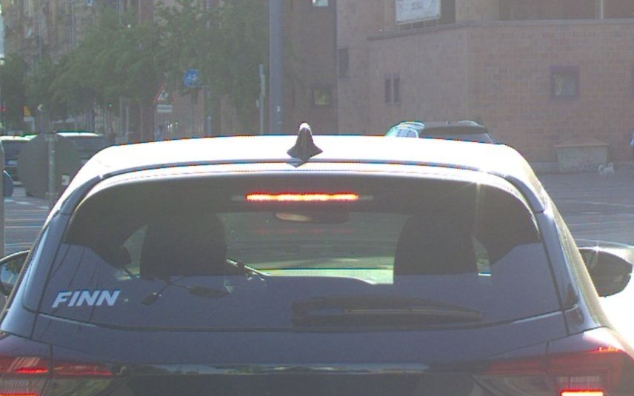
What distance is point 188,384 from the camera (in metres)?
5.18

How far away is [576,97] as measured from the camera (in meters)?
74.4

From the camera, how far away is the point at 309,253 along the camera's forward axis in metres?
5.69

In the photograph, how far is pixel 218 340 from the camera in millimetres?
5445

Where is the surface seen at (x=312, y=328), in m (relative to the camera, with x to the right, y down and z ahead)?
(-0.01, 0.28, 5.44)

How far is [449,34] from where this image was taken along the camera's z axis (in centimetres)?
7900

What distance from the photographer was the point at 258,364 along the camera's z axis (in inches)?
211

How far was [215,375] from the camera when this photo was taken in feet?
17.6

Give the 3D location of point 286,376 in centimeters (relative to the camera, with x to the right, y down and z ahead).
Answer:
(-6, 37, 528)

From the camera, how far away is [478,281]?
221 inches

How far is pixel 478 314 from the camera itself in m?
5.30
